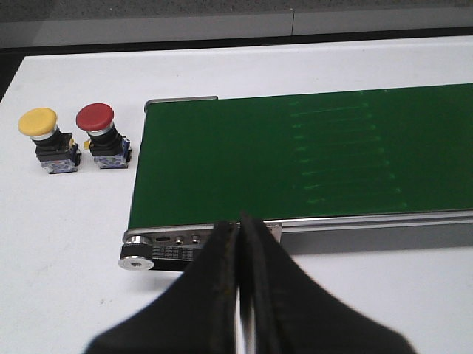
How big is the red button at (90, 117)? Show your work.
Actual size ~ 3.7 cm
Edges: (76, 117), (113, 117)
Apparent size = 113 - 76 = 37 px
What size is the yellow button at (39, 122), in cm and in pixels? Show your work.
Actual size ~ 3.7 cm
Edges: (18, 122), (55, 122)
Apparent size = 55 - 18 = 37 px
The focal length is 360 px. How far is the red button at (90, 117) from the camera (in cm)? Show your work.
Depth = focal length * actual size / apparent size = 360 * 3.7 / 37 = 36.0 cm
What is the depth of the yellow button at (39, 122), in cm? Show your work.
Depth = focal length * actual size / apparent size = 360 * 3.7 / 37 = 36.0 cm
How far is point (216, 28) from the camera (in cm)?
54.7
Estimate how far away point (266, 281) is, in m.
0.077
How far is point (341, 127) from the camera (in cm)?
36.1
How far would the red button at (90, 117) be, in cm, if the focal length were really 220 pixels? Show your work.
Depth = focal length * actual size / apparent size = 220 * 3.7 / 37 = 22.0 cm
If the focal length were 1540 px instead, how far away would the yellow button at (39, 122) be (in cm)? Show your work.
Depth = focal length * actual size / apparent size = 1540 * 3.7 / 37 = 154.0 cm
